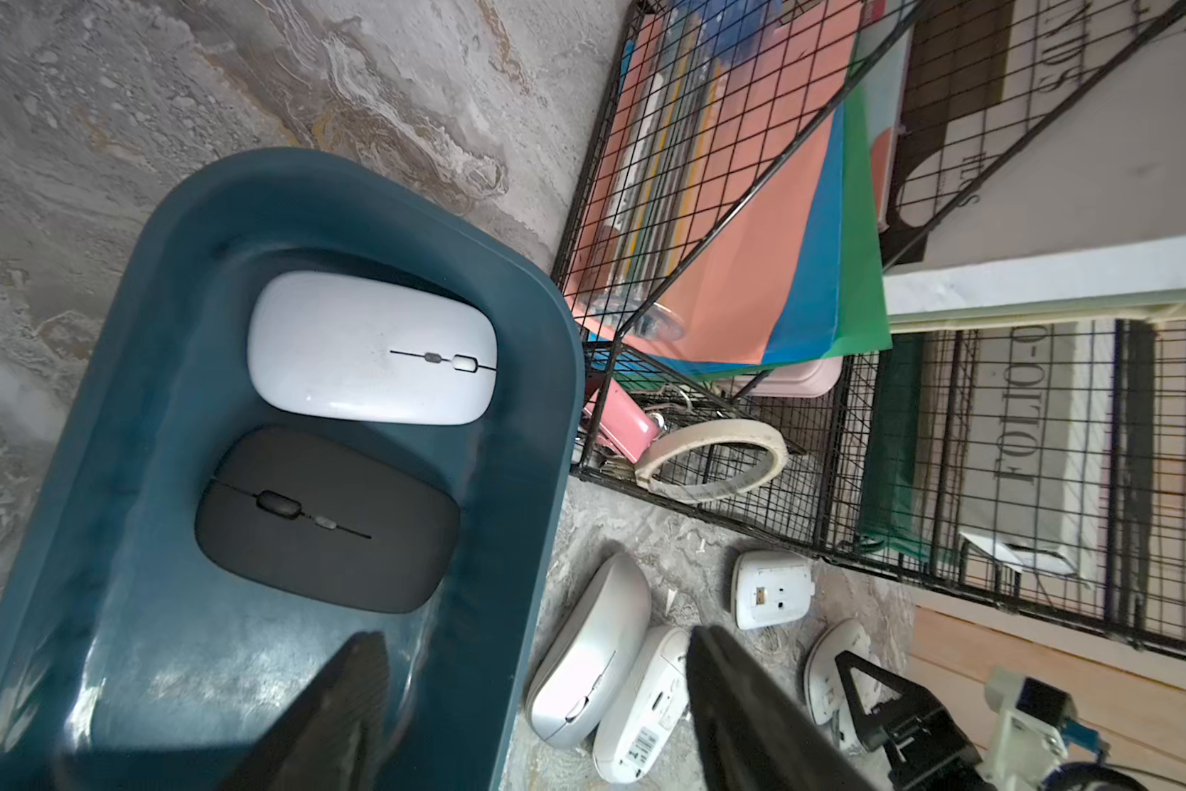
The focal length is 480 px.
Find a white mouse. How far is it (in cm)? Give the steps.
Location: (358, 348)
Edges: (248, 335), (496, 366)
Size in pixels = √((496 - 248)² + (366 - 335)²) = 250 px
Actual size ≈ 10.6 cm
Distance = focal length · actual size / size in pixels = 480 · 10.6 / 250 = 20.4 cm
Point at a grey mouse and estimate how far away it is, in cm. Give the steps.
Location: (319, 522)
Edges: (209, 483), (449, 562)
Size in pixels = √((449 - 209)² + (562 - 483)²) = 253 px
Actual size ≈ 10.6 cm
Distance = focal length · actual size / size in pixels = 480 · 10.6 / 253 = 20.1 cm
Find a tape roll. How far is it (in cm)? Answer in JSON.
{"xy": [741, 430], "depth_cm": 26.3}
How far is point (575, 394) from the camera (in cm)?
21.6
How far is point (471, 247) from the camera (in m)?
0.19
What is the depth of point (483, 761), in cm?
19.8
